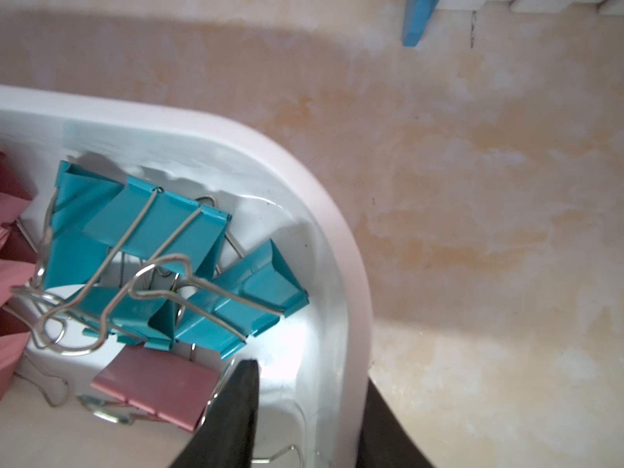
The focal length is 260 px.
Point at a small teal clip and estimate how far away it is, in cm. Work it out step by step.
Position in the image: (87, 190)
Endpoints: (68, 284), (91, 172)
Span in the image = sqrt((91 - 68)^2 + (284 - 172)^2) = 114 px
Actual span: about 5.5 cm
Depth = focal length * actual span / span in the image = 260 * 5.5 / 114 = 12.5 cm
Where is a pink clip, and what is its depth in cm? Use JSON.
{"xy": [153, 381], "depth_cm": 13.0}
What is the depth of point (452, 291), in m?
0.127
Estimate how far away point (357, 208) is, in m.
0.130
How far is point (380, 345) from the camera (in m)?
0.134
